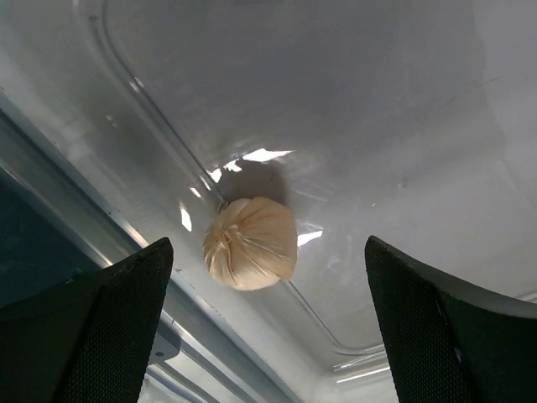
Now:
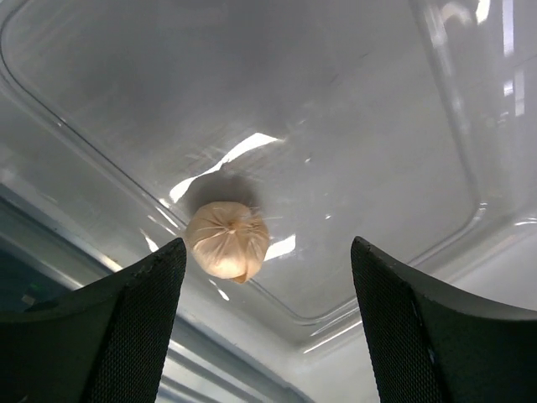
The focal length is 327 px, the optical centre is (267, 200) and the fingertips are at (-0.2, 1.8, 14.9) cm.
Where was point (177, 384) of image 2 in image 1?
[194, 385]
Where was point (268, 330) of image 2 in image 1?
[303, 351]
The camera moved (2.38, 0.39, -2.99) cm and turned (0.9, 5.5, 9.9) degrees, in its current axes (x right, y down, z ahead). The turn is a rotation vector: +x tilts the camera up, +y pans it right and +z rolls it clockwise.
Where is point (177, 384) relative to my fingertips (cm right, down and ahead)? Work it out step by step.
Match in image 1: (194, 385)
Lens distortion: small
Corrected for the turn = (194, 385) rotated by (-0.9, -5.5, -9.9) degrees = (194, 409)
Shift in y = 409 − 384 = 25 px
Pixels from centre = 409 − 200 = 209 px
Depth = (focal length × move down − pixels from centre × move ahead) / shift = (327 × 0.39 − 209 × (-2.99)) / 25 = (127.53 − (-624.91)) / 25 = 752.44 / 25 = 30.1 cm
Right of the camera ≈ -8.4 cm
Down from the camera ≈ 17.3 cm
Offset = (right, down, depth) − fingertips = (-8.4, 17.3, 30.1) − (-0.2, 1.8, 14.9) = (-8.2, 15.5, 15.2) cm
If I closed now, would that point be between the fingertips? no
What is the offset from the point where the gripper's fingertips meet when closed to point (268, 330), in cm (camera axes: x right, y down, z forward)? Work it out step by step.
Match in image 1: (303, 351)
Lens distortion: small
Corrected for the turn = (303, 351) rotated by (-0.9, -5.5, -9.9) degrees = (298, 350)
Shift in x = 298 − 268 = 30 px
Pixels from centre = 298 − 267 = 31 px
Depth = (focal length × move right − pixels from centre × move ahead) / shift = (327 × 2.38 − 31 × (-2.99)) / 30 = (778.26 − (-92.69)) / 30 = 870.95 / 30 = 29.0 cm
Right of the camera ≈ 0.0 cm
Down from the camera ≈ 11.7 cm
Offset = (right, down, depth) − fingertips = (0.0, 11.7, 29.0) − (-0.2, 1.8, 14.9) = (0.2, 9.9, 14.1) cm
If I closed now, would that point be between the fingertips? no
